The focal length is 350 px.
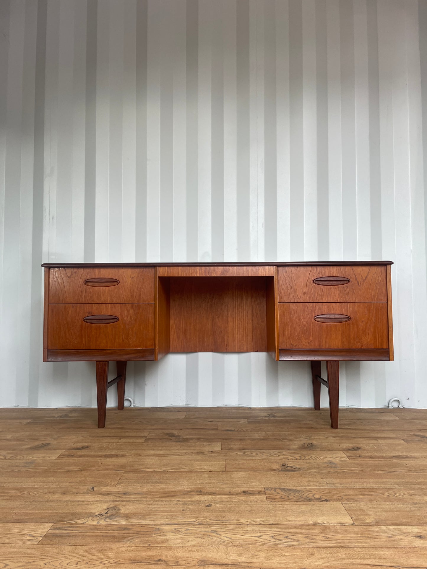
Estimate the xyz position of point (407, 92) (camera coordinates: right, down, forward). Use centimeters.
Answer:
(109, -108, 195)

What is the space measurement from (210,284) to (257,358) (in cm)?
49

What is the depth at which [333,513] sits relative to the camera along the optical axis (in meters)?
0.87

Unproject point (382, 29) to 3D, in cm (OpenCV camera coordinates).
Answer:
(96, -144, 195)

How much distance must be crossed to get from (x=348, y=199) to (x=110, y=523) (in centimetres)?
182

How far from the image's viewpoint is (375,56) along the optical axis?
195cm

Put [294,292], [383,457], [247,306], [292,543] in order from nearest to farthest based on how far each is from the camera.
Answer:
1. [292,543]
2. [383,457]
3. [294,292]
4. [247,306]

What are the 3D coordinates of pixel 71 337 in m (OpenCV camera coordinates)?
(-0.60, 0.23, 1.47)

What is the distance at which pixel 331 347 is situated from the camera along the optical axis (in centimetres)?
145

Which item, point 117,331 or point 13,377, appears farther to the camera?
point 13,377

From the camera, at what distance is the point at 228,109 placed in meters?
1.96

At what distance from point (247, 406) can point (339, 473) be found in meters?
0.83

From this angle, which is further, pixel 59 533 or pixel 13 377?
pixel 13 377

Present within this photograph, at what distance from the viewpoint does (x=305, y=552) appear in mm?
728

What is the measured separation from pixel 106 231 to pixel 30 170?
0.57m

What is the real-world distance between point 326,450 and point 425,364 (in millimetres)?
969

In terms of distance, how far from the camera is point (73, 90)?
1998 millimetres

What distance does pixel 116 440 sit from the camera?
1.41m

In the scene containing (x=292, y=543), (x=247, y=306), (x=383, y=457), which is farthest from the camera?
(x=247, y=306)

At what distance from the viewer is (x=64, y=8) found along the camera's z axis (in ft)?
6.58

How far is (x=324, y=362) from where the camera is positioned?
1.91 m

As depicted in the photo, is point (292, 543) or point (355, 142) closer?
point (292, 543)

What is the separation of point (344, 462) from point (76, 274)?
1258 millimetres
